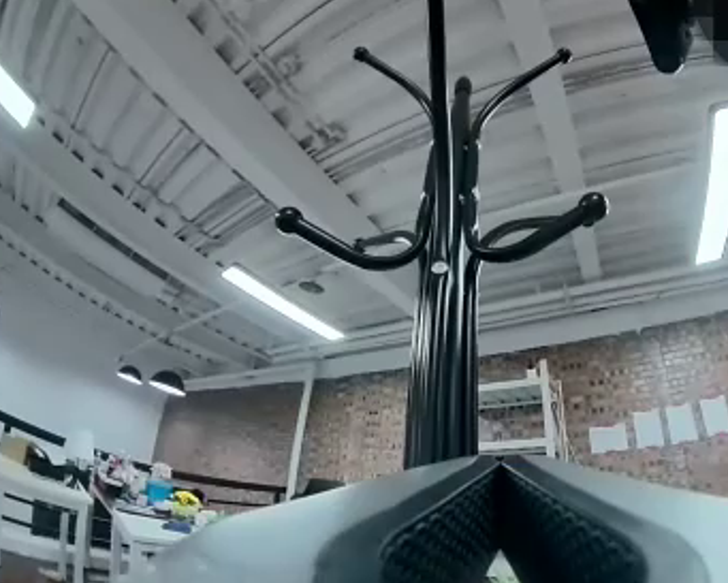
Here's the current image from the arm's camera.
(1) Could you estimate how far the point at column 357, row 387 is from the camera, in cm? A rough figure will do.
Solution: 386
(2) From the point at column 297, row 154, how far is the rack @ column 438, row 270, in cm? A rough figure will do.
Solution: 213
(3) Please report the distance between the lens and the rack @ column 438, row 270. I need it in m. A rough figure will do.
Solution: 0.23
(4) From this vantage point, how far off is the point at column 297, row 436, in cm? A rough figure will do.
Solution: 403
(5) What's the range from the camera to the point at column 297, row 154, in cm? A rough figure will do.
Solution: 212
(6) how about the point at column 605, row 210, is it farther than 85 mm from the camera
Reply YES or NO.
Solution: YES
